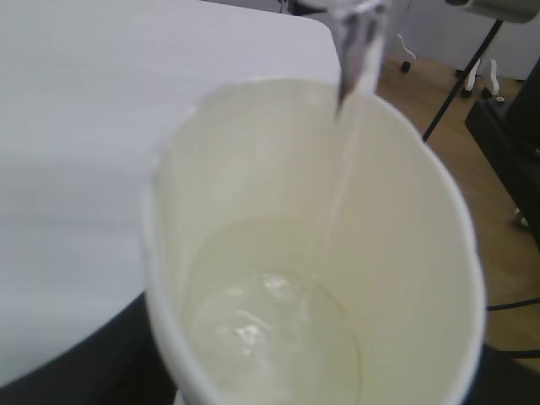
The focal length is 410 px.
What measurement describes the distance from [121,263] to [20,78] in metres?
0.19

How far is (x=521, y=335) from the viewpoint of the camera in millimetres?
1102

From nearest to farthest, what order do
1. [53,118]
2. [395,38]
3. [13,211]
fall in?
1. [13,211]
2. [53,118]
3. [395,38]

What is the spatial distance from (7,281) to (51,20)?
28.3 centimetres

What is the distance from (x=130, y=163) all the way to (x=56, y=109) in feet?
0.25

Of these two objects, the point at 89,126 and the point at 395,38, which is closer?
the point at 89,126

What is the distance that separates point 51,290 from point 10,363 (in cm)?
3.5

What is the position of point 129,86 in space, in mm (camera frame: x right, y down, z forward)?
(-111, -81, 330)

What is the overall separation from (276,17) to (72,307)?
39.5 centimetres

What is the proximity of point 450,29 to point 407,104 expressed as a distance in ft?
1.47

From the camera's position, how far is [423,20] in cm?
186.3

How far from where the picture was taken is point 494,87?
1.92m

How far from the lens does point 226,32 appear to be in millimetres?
430

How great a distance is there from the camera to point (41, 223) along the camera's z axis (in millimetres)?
223

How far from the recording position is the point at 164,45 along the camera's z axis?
38.6cm

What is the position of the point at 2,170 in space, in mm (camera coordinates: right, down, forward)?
(-156, -11, 245)

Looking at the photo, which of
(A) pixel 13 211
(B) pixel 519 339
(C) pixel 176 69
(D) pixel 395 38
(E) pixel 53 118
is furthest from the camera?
(D) pixel 395 38

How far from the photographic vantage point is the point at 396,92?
1.80 meters

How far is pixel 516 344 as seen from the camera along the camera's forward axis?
107.9cm

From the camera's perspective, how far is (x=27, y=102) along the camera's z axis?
0.29 metres

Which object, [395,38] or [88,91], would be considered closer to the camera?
[88,91]

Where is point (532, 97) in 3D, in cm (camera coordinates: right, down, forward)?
(20.3, -7.0, 32.3)

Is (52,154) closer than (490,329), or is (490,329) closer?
(52,154)
